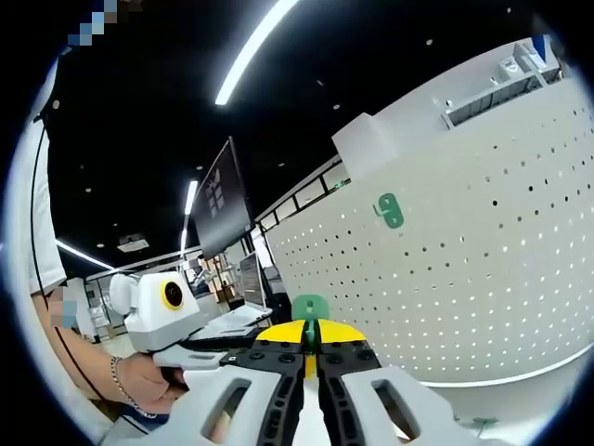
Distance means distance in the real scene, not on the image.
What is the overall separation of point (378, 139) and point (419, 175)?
272.0 centimetres

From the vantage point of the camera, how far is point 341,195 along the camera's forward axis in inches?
11.28

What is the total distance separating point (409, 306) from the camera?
0.234 metres

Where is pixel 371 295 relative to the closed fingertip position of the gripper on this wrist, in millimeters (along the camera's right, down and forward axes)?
(89, 49, 157)

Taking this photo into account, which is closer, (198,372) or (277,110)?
(198,372)

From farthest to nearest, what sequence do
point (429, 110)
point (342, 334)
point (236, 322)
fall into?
point (429, 110) > point (236, 322) > point (342, 334)

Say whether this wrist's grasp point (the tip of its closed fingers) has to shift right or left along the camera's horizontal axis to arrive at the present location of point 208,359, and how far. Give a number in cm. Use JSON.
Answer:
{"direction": "left", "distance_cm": 8.2}

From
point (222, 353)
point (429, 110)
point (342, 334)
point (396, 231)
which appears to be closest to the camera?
point (342, 334)

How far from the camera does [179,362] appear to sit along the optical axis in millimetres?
95

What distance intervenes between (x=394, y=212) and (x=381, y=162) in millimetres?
2635

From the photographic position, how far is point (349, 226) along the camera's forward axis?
28.8 cm

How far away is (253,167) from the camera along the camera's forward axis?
3.318m

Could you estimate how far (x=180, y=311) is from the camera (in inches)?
5.38

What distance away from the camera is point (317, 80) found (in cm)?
189.0

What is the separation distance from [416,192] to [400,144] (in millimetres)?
2680

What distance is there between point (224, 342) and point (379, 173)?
25.4 cm

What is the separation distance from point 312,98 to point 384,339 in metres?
2.691

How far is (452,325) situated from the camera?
18.5cm

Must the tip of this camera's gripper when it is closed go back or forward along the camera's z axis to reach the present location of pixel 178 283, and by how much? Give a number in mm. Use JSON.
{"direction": "forward", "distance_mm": 20}

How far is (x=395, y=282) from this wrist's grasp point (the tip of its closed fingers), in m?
0.163

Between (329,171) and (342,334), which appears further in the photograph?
(329,171)

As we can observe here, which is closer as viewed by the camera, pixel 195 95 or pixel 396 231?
pixel 396 231

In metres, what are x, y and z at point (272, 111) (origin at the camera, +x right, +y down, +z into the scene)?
(-0.463, -1.535, 2.215)

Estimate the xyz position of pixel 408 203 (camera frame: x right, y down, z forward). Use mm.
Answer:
(121, -30, 214)

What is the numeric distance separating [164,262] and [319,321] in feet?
20.384

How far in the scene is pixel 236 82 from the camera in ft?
4.241

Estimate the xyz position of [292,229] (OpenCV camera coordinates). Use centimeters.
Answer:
(-3.0, 0.3, 39.1)
